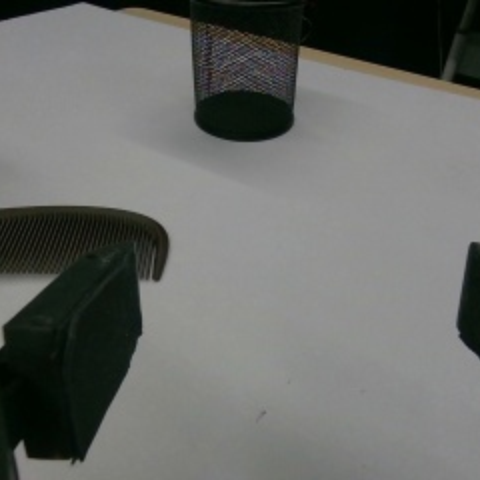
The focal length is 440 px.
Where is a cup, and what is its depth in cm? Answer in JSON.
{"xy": [247, 69], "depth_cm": 30.0}
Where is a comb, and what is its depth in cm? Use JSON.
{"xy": [41, 239], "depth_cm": 23.5}
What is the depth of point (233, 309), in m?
0.214
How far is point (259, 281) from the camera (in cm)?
22.9
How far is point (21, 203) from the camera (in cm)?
26.7
